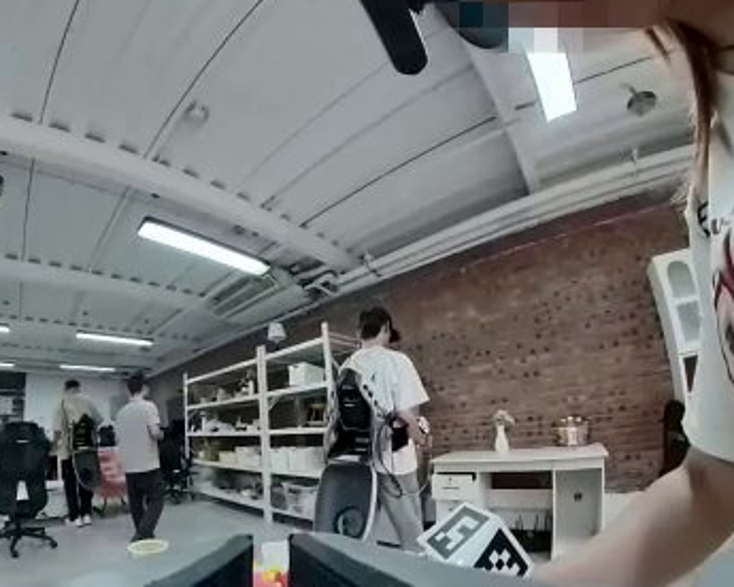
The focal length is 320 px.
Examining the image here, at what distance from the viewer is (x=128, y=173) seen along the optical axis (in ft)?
5.887

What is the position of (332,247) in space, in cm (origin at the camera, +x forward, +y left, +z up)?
(356.3, 35.2, 49.6)

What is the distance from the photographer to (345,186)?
2.804 m

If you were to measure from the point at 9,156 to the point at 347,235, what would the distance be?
3.039 meters

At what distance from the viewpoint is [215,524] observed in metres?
2.600

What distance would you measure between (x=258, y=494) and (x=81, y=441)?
220.0cm

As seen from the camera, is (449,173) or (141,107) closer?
(141,107)

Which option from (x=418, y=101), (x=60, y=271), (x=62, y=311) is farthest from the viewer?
(x=62, y=311)

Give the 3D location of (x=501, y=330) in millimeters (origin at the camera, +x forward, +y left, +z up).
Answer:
(2913, -1186, -290)

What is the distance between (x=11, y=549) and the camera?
2.991ft

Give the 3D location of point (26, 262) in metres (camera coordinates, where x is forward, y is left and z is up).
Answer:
(2.298, 3.515, 0.602)

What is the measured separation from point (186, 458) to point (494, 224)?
16.510 ft

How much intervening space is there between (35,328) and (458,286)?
6.030 m

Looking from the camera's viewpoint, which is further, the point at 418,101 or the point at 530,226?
the point at 530,226

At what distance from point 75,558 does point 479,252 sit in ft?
14.570

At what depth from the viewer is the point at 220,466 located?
11.591 feet

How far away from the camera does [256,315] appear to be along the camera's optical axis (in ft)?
14.384

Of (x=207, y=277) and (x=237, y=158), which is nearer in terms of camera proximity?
(x=237, y=158)

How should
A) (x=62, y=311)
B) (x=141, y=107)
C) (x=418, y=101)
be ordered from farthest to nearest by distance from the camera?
(x=62, y=311) > (x=418, y=101) > (x=141, y=107)

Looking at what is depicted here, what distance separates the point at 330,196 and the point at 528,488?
289.0cm

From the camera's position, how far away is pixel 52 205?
1912mm

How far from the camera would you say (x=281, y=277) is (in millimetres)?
3686

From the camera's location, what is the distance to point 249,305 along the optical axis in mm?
3966
